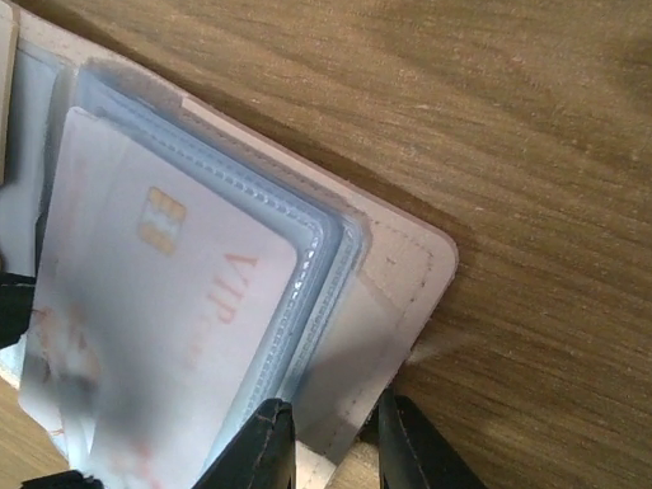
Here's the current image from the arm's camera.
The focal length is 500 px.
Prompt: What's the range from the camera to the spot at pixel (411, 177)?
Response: 0.083 m

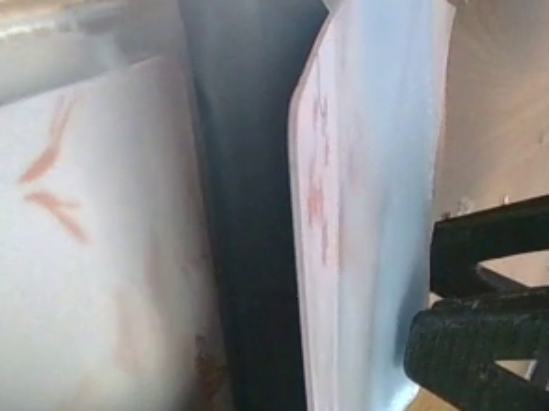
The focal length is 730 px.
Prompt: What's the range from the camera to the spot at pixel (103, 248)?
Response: 0.073 m

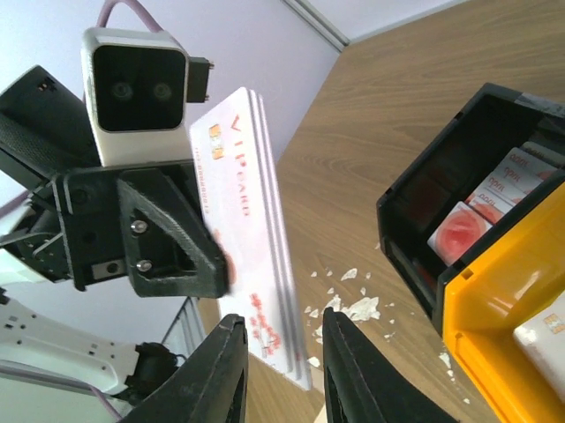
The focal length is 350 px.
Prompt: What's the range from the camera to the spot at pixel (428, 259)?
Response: 0.343 m

